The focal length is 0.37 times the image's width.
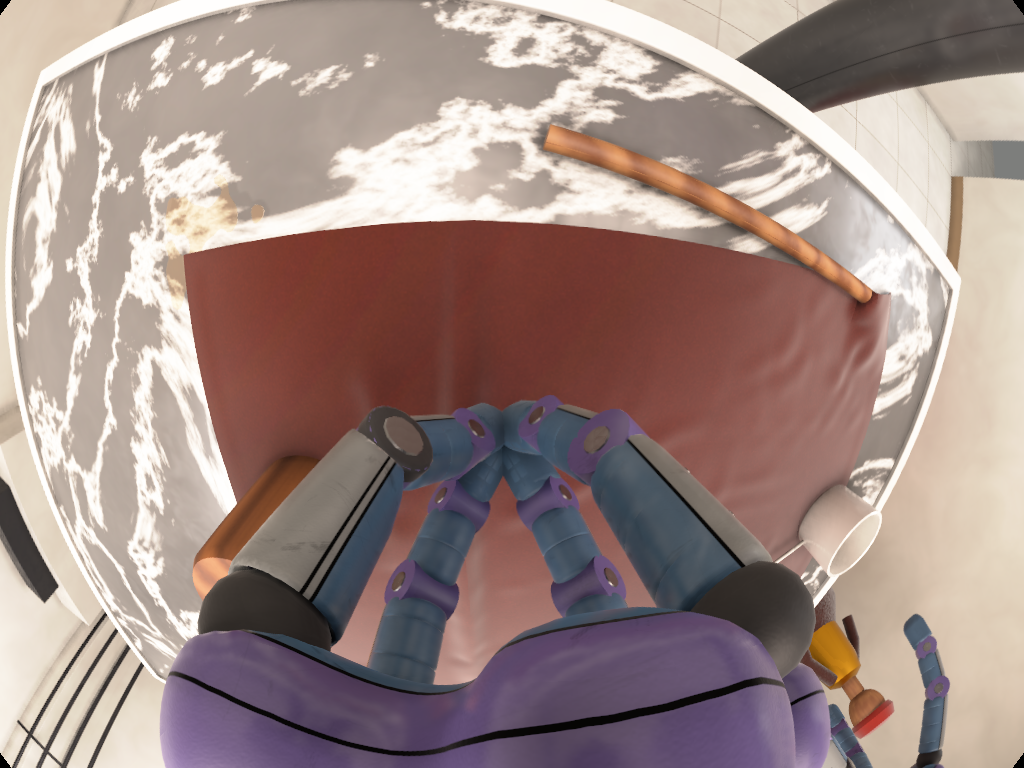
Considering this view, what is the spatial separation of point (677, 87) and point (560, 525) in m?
0.26

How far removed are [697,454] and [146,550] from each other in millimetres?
585

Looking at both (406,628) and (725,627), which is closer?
(725,627)

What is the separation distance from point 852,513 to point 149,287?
2.086 ft

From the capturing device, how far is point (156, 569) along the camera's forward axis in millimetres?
276

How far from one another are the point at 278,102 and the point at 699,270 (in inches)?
11.49

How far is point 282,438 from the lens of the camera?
232mm

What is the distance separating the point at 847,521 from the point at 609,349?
0.30 m

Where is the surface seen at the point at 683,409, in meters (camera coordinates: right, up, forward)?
(0.120, -0.018, 0.247)

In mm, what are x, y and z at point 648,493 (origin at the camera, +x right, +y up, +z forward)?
(28, -22, 72)

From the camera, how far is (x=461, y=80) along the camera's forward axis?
17.0 centimetres

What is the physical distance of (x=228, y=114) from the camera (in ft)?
0.51

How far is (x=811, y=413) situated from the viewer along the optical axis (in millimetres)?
260

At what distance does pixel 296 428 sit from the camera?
23.1 cm

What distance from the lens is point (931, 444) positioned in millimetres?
1048

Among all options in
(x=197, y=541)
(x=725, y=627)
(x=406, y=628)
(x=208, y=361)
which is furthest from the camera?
(x=197, y=541)

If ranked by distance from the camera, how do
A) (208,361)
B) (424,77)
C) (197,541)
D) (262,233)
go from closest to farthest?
(424,77), (262,233), (208,361), (197,541)

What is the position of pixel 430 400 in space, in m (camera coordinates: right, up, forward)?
(-0.050, -0.010, 0.230)

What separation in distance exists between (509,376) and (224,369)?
0.20 metres

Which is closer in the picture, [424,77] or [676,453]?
[424,77]

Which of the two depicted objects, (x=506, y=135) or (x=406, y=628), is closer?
(x=406, y=628)

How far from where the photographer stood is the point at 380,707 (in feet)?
0.11

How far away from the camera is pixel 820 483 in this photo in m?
0.29
